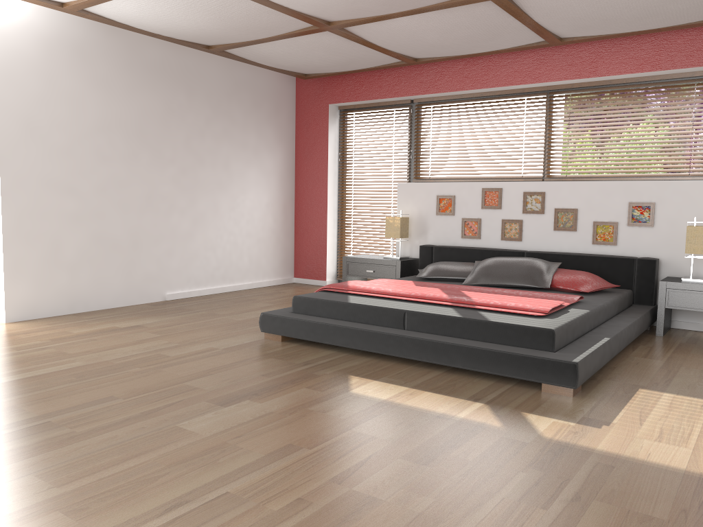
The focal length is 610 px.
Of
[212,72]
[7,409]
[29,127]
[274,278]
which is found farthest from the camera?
[274,278]

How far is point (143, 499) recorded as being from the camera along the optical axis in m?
1.95

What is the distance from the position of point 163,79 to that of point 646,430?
196 inches

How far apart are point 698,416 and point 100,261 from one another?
15.1ft

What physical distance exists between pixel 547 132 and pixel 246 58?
3.01m

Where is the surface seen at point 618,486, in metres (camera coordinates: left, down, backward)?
(-0.93, 0.77, -2.11)

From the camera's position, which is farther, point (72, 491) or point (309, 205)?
point (309, 205)

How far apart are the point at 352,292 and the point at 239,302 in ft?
6.16

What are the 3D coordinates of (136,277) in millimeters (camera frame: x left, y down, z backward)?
(1985, 130, -5615)

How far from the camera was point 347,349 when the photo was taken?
13.2 feet

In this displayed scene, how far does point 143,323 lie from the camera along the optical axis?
15.7ft

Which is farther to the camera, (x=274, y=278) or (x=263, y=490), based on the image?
(x=274, y=278)

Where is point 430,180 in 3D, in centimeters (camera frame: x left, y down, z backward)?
(-84, -89, -647)

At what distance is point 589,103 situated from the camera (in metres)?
5.57

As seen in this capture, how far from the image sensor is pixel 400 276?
5.95 meters

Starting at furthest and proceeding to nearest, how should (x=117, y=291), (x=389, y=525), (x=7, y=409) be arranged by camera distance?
(x=117, y=291)
(x=7, y=409)
(x=389, y=525)

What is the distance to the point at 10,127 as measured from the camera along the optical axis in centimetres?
462

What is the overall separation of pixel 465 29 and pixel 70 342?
12.1 ft

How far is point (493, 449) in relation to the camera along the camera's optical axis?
240 centimetres

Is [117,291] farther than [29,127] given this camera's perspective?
Yes

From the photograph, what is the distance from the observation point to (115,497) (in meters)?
1.96

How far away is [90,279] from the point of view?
525 centimetres

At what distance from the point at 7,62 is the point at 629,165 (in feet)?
16.9
